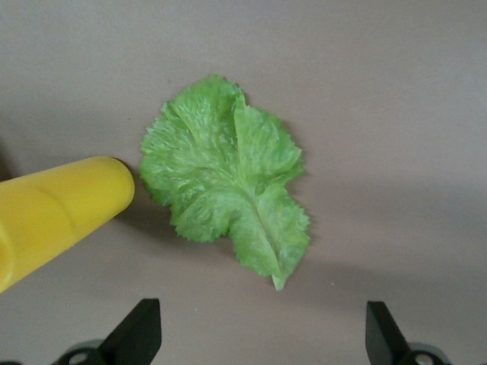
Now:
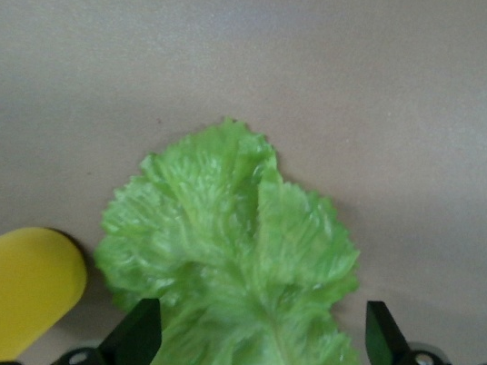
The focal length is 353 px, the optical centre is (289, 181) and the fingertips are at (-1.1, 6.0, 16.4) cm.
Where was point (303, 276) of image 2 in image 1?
[266, 166]
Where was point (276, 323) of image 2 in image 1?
[255, 201]
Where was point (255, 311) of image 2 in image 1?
[241, 194]
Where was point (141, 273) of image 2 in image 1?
[168, 177]
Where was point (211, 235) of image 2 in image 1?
[208, 147]
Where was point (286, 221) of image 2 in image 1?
[250, 130]
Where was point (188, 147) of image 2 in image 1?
[189, 93]
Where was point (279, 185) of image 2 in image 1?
[244, 109]
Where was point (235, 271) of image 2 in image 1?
[226, 170]
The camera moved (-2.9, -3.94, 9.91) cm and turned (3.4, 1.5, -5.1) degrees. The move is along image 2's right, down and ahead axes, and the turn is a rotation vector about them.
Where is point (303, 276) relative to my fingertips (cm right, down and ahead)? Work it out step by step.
In image 1: (266, 166)
Lens distortion: small
Without the rotation = (266, 166) rotated by (-3.4, -1.5, 5.1) degrees = (257, 185)
Disparity in y = 185 - 276 = -91 px
Pixels from centre = 185 - 181 = 4 px
Depth = (focal length · move down - pixels from centre · move ahead) / disparity = (353 · (-3.94) - 4 · 9.91) / (-91) = (-1390.82 - 39.64) / (-91) = -1430.46 / (-91) = 15.7 cm
Right of the camera = (x - centre x) · depth / focal length = (303 - 289) · 15.7 / 353 = 0.6 cm
Down from the camera = (y - centre y) · depth / focal length = (276 - 181) · 15.7 / 353 = 4.2 cm
From the fingertips = (right, down, depth) - fingertips = (0.6, 4.2, 15.7) - (-1.1, 6.0, 16.4) = (1.7, -1.8, -0.7) cm
Is that point where the fingertips would close? maybe
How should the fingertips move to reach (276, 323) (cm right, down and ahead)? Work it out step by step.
In image 1: (255, 201)
Lens distortion: small
Without the rotation = (255, 201) rotated by (-3.4, -1.5, 5.1) degrees = (243, 219)
Disparity in y = 219 - 323 = -104 px
Pixels from centre = 219 - 181 = 38 px
Depth = (focal length · move down - pixels from centre · move ahead) / disparity = (353 · (-3.94) - 38 · 9.91) / (-104) = (-1390.82 - 376.58) / (-104) = -1767.4 / (-104) = 17.0 cm
Right of the camera = (x - centre x) · depth / focal length = (276 - 289) · 17.0 / 353 = -0.6 cm
Down from the camera = (y - centre y) · depth / focal length = (323 - 181) · 17.0 / 353 = 6.8 cm
From the fingertips = (right, down, depth) - fingertips = (-0.6, 6.8, 17.0) - (-1.1, 6.0, 16.4) = (0.5, 0.8, 0.6) cm
Is that point where the fingertips would close? maybe
